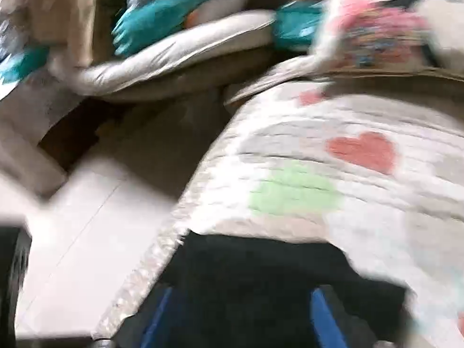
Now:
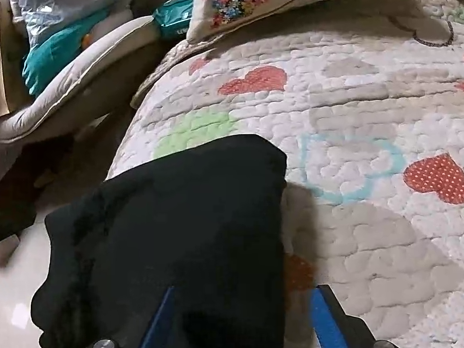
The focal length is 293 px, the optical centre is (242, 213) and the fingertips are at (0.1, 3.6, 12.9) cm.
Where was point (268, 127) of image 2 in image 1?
[366, 218]
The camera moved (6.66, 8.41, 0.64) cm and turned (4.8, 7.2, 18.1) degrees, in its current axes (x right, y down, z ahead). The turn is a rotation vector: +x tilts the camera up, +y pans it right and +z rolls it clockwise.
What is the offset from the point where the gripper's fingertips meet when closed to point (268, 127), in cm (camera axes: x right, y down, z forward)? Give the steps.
Same point in image 1: (366, 218)
Lens distortion: small
With the camera's turn undone = (366, 218) rotated by (-4.8, -7.2, -18.1) degrees = (325, 210)
Shift in y = 210 − 127 = 83 px
Pixels from centre = 210 − 213 = -3 px
Depth = (focal length × move down − pixels from centre × move ahead) ÷ shift = (293 × 8.41 − (-3) × 0.64) ÷ 83 = (2464.13 − (-1.92)) ÷ 83 = 2466.05 ÷ 83 = 29.7 cm
Right of the camera ≈ 2.8 cm
Down from the camera ≈ -9.0 cm
Offset = (right, down, depth) − fingertips = (2.8, -9.0, 29.7) − (0.1, 3.6, 12.9) = (2.7, -12.6, 16.8) cm
If I closed now, would that point be between the fingertips? no
